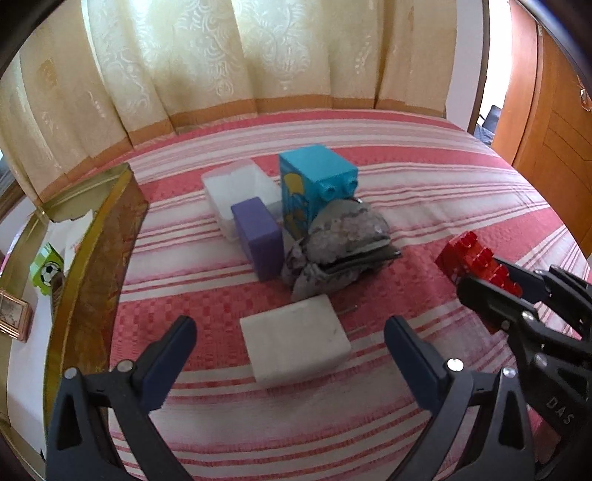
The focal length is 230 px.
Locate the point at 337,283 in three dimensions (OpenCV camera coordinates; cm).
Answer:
(2.5, 1.6, 11.6)

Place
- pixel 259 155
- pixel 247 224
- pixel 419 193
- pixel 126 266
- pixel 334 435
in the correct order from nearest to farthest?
1. pixel 334 435
2. pixel 247 224
3. pixel 126 266
4. pixel 419 193
5. pixel 259 155

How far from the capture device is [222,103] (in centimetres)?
32.2

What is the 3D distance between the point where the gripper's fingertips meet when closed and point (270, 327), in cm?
3.0

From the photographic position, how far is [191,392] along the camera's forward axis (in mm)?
99

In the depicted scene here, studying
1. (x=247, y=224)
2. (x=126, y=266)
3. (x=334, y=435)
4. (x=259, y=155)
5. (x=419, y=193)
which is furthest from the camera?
(x=259, y=155)

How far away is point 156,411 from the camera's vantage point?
0.089m

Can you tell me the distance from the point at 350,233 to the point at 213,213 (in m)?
0.130

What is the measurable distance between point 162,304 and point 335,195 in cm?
13.0

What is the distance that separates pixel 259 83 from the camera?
0.321m

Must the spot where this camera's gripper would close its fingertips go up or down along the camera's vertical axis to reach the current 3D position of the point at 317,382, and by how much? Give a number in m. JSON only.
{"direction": "down", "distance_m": 0.033}

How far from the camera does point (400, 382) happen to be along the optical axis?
0.325 ft

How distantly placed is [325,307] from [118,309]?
0.487 ft

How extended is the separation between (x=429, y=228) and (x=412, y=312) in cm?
8.8

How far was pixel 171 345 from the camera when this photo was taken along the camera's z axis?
80mm

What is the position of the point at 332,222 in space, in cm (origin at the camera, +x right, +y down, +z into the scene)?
(2.1, -1.5, 11.0)

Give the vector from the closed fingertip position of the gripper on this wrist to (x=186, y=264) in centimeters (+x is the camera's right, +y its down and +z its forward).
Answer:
(-7.6, -2.6, 2.5)

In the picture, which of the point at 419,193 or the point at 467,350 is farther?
the point at 419,193

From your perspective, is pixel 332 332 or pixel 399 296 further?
pixel 399 296

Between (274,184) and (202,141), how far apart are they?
21.6 centimetres

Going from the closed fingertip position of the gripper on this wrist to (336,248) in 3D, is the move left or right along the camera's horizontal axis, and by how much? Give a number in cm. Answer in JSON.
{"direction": "right", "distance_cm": 2.2}

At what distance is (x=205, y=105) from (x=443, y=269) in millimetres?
415

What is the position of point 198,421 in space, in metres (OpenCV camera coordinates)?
(-0.048, 0.090, 0.088)

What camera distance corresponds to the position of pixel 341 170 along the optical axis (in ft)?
0.375

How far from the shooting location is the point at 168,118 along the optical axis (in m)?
0.317

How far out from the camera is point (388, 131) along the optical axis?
0.315 meters

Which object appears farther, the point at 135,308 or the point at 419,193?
the point at 419,193
